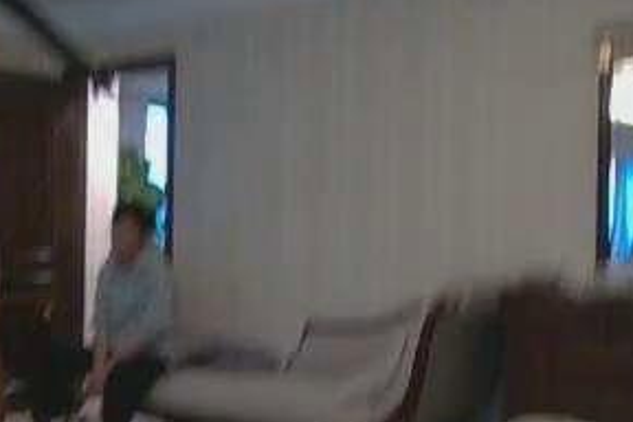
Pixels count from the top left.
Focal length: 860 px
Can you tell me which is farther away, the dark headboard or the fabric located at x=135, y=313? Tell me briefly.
The fabric is the more distant one.

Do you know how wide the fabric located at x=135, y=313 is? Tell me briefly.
0.36 m or so.

